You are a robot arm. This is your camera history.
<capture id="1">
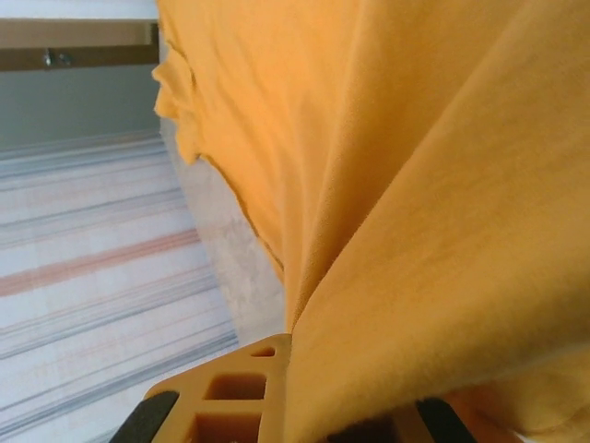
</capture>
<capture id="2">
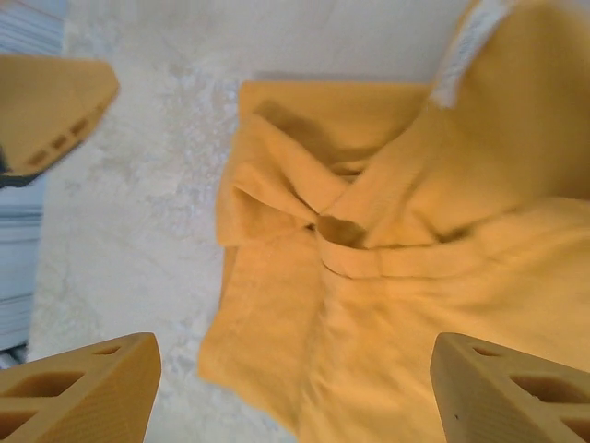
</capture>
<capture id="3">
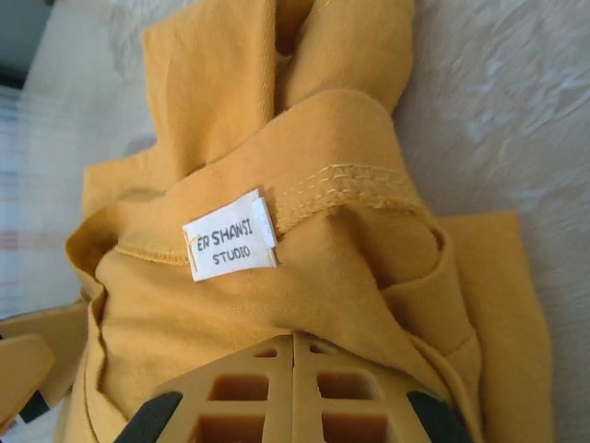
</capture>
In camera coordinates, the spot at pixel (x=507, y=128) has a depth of 7.8cm.
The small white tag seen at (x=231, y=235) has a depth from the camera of 9.1cm.
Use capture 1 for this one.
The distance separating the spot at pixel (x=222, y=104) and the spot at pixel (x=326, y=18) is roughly 20.7cm.
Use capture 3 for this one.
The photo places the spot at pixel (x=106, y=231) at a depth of 17.3cm.
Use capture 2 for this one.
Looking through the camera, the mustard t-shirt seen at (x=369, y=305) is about 20.1cm away.
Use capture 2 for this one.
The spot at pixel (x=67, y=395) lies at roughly 6.3cm from the camera.
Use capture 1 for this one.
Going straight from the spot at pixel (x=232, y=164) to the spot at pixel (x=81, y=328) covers 43.6cm.
